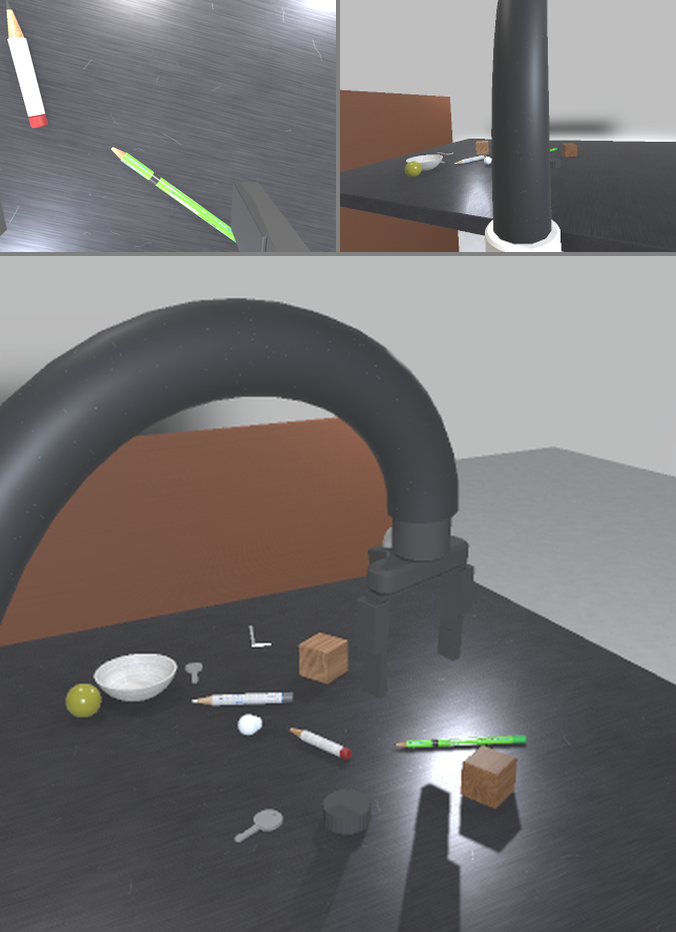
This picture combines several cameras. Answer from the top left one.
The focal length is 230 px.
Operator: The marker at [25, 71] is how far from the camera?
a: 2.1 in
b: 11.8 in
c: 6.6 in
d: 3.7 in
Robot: c
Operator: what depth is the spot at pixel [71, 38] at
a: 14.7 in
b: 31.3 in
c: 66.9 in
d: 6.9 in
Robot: d
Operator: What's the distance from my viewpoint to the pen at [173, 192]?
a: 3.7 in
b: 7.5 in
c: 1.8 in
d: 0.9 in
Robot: b
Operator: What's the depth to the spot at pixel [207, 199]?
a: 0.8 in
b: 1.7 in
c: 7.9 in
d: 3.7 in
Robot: c
